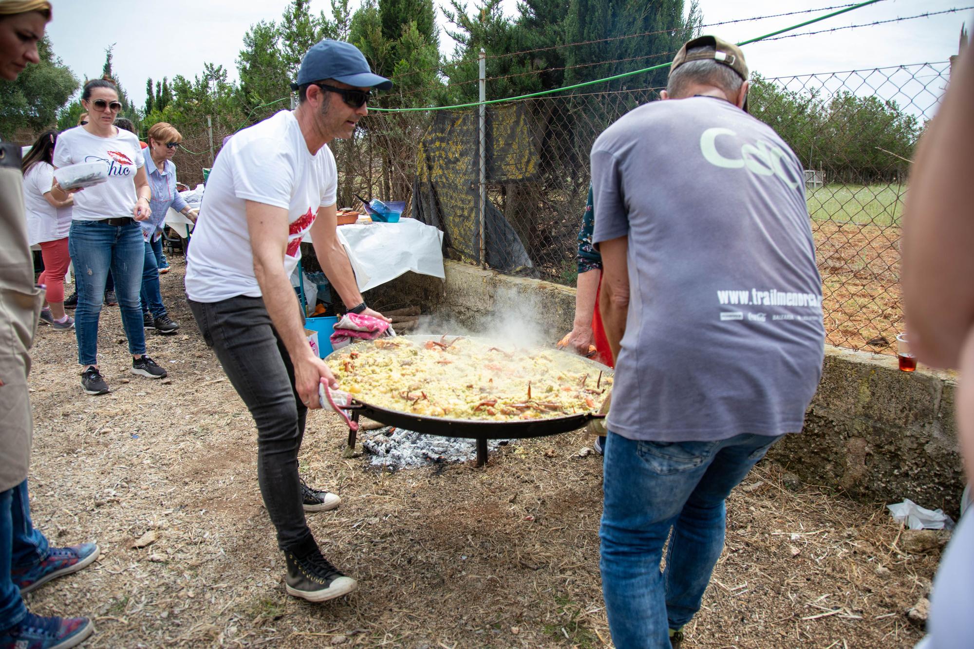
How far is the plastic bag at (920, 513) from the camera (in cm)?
315.6
